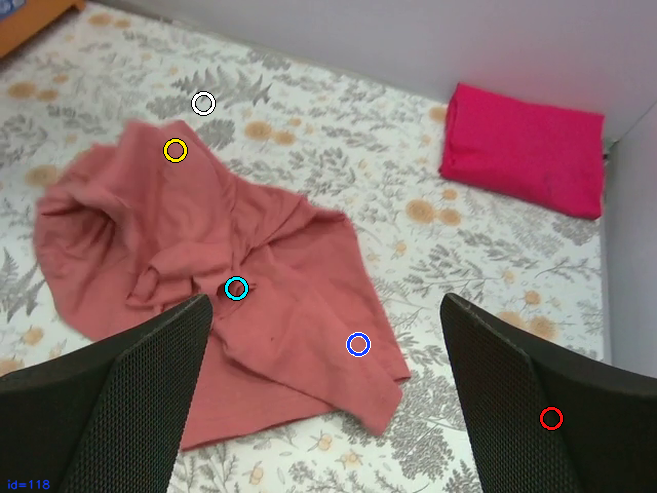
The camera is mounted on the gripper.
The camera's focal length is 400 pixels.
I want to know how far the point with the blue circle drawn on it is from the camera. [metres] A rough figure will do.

0.43

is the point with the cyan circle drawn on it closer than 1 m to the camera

Yep.

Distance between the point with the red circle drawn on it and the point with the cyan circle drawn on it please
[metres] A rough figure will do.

0.39

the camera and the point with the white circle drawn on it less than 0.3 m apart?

Nope.

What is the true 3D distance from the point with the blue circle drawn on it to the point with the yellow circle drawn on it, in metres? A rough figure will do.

0.31

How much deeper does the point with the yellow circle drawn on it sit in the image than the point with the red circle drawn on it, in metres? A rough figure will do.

0.41

